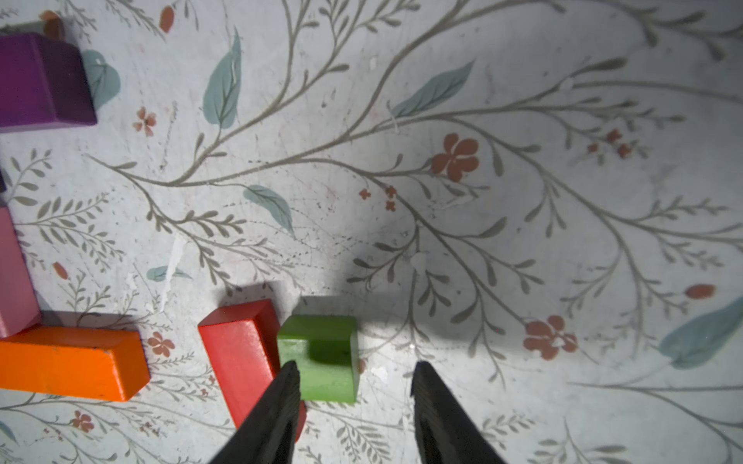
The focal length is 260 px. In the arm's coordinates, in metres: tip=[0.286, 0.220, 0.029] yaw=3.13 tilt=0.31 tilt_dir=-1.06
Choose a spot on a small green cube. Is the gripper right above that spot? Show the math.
Small green cube: at (318, 342)
Spot straight below the gripper: (368, 340)
Gap right in the image ≈ -0.018 m
Gap up in the image ≈ 0.008 m
Image right, in the arm's axes = (cos(yaw), sin(yaw)) = (cos(3.13), sin(3.13)) = (-1.000, 0.012)
Image up, in the arm's axes = (-sin(yaw), cos(yaw)) = (-0.012, -1.000)
Move = gap right * image right + gap up * image up = -0.018 * (-1.000, 0.012) + 0.008 * (-0.012, -1.000) = (0.018, -0.008) m
New position = tip + move = (0.286, 0.220) + (0.018, -0.008) = (0.304, 0.212) m
Length of the move = sqrt(0.018^2 + (-0.008)^2) = 0.01970 m
Lined up (within 0.02 m)? 0.01970 < 0.02, so yes
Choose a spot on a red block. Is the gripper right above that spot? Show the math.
Red block: at (238, 331)
Spot straight below the gripper: (368, 340)
Gap right in the image ≈ -0.053 m
Gap up in the image ≈ 0.007 m
Image right, in the arm's axes = (cos(yaw), sin(yaw)) = (cos(3.13), sin(3.13)) = (-1.000, 0.012)
Image up, in the arm's axes = (-sin(yaw), cos(yaw)) = (-0.012, -1.000)
Move = gap right * image right + gap up * image up = -0.053 * (-1.000, 0.012) + 0.007 * (-0.012, -1.000) = (0.053, -0.008) m
New position = tip + move = (0.286, 0.220) + (0.053, -0.008) = (0.339, 0.212) m
Length of the move = sqrt(0.053^2 + (-0.008)^2) = 0.054 m
Lined up (within 0.02 m)? 0.054 >= 0.02, so no
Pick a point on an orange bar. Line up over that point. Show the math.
Orange bar: at (71, 361)
Spot straight below the gripper: (368, 340)
Gap right in the image ≈ -0.146 m
Gap up in the image ≈ -0.019 m
Image right, in the arm's axes = (cos(yaw), sin(yaw)) = (cos(3.13), sin(3.13)) = (-1.000, 0.012)
Image up, in the arm's axes = (-sin(yaw), cos(yaw)) = (-0.012, -1.000)
Move = gap right * image right + gap up * image up = -0.146 * (-1.000, 0.012) + (-0.019) * (-0.012, -1.000) = (0.146, 0.017) m
New position = tip + move = (0.286, 0.220) + (0.146, 0.017) = (0.432, 0.237) m
Length of the move = sqrt(0.146^2 + 0.017^2) = 0.147 m
Lined up before moving (within 0.02 m)? 0.147 >= 0.02, so no
